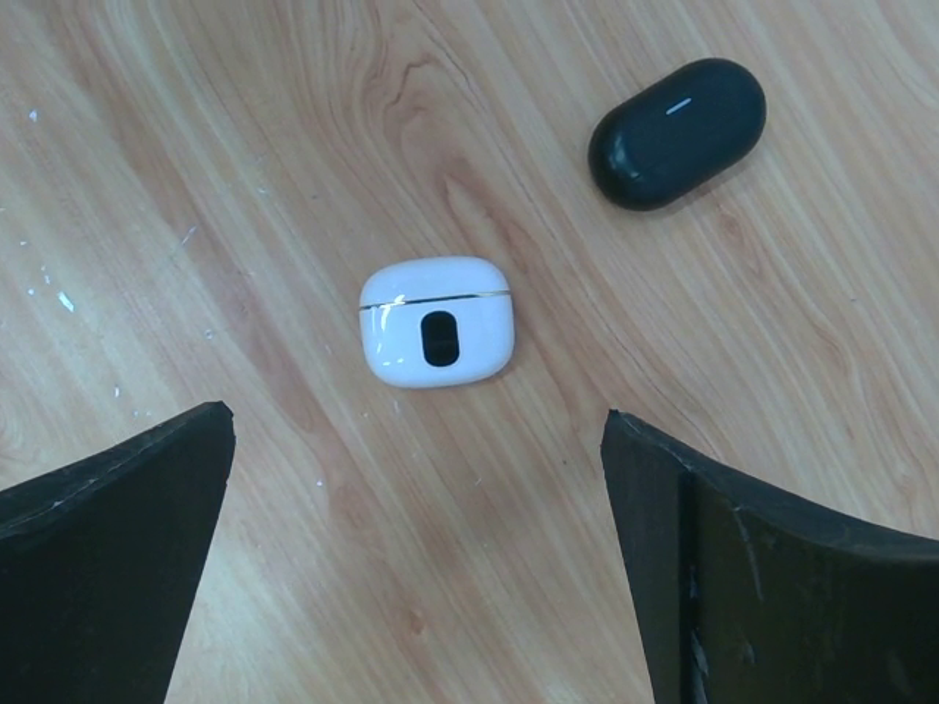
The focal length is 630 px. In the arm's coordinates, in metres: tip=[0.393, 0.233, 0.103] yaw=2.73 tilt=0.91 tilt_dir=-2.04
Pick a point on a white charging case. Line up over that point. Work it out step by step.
White charging case: at (437, 323)
Where the gripper would land: (410, 403)
Offset right in the image ≈ 0.009 m
Offset up in the image ≈ 0.028 m
Image right, in the arm's axes = (cos(yaw), sin(yaw)) = (cos(2.73), sin(2.73)) = (-0.916, 0.400)
Image up, in the arm's axes = (-sin(yaw), cos(yaw)) = (-0.400, -0.916)
Move = offset right * image right + offset up * image up = 0.009 * (-0.916, 0.400) + 0.028 * (-0.400, -0.916) = (-0.019, -0.022) m
Target = tip + move = (0.393, 0.233) + (-0.019, -0.022) = (0.374, 0.211) m
Distance to move = sqrt((-0.019)^2 + (-0.022)^2) = 0.029 m
Already lined up (within 0.02 m)? 0.029 >= 0.02, so no
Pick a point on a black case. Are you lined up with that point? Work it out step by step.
Black case: at (675, 131)
Where the gripper would land: (410, 403)
Offset right in the image ≈ 0.091 m
Offset up in the image ≈ 0.093 m
Image right, in the arm's axes = (cos(yaw), sin(yaw)) = (cos(2.73), sin(2.73)) = (-0.916, 0.400)
Image up, in the arm's axes = (-sin(yaw), cos(yaw)) = (-0.400, -0.916)
Move = offset right * image right + offset up * image up = 0.091 * (-0.916, 0.400) + 0.093 * (-0.400, -0.916) = (-0.121, -0.049) m
Target = tip + move = (0.393, 0.233) + (-0.121, -0.049) = (0.272, 0.184) m
Distance to move = sqrt((-0.121)^2 + (-0.049)^2) = 0.131 m
Lined up (within 0.02 m)? 0.131 >= 0.02, so no
